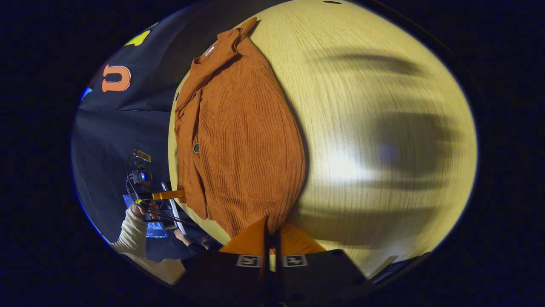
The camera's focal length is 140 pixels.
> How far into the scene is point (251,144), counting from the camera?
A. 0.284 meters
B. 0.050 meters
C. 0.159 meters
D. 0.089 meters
C. 0.159 meters
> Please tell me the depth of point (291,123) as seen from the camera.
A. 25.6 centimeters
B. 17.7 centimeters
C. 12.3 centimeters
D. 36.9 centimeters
C. 12.3 centimeters
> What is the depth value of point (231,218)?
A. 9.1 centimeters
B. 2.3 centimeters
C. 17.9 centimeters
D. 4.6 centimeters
C. 17.9 centimeters
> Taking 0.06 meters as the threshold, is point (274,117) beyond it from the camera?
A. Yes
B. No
A. Yes
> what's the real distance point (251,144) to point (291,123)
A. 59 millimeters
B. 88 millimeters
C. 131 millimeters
A. 59 millimeters
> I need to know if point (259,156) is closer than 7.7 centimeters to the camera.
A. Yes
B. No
B. No
